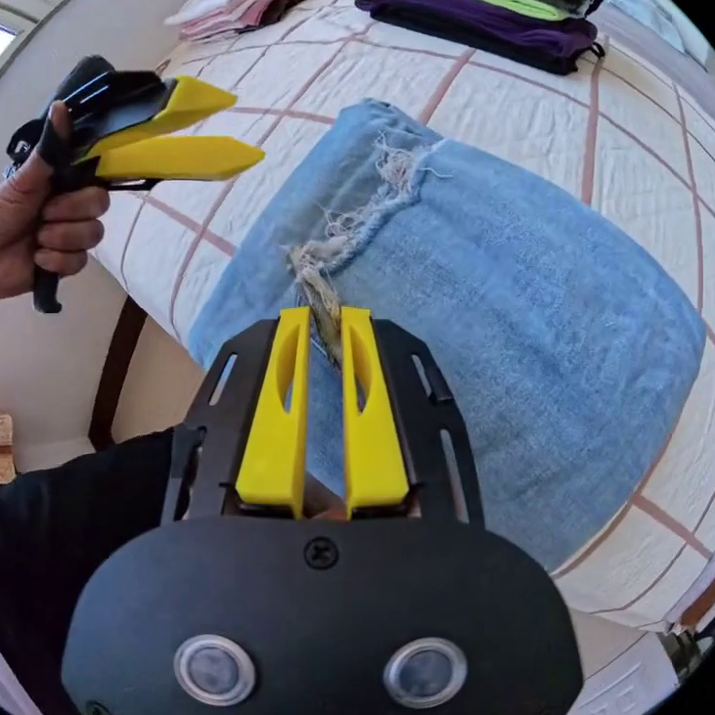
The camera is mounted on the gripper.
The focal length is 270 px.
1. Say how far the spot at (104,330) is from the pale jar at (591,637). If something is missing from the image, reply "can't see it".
can't see it
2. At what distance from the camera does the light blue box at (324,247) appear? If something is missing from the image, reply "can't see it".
can't see it
